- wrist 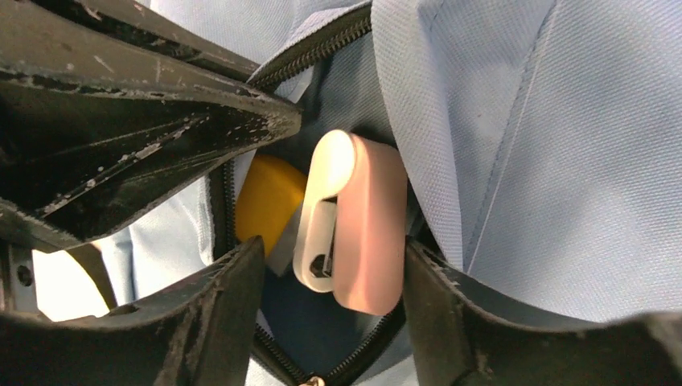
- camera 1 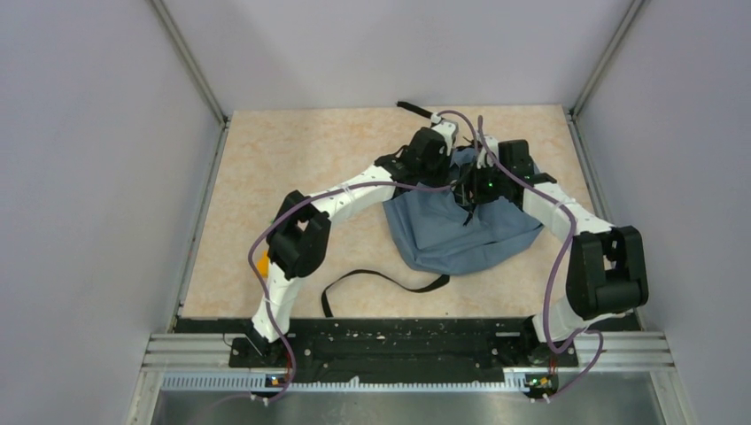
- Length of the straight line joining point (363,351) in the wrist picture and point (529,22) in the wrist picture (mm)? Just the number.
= 131
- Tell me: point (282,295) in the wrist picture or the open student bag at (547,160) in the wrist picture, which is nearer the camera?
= open student bag at (547,160) in the wrist picture
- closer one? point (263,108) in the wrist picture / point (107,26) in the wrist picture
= point (107,26) in the wrist picture
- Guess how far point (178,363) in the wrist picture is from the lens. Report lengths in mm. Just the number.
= 68
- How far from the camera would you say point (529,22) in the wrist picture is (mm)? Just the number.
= 103
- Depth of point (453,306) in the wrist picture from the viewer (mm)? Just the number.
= 83
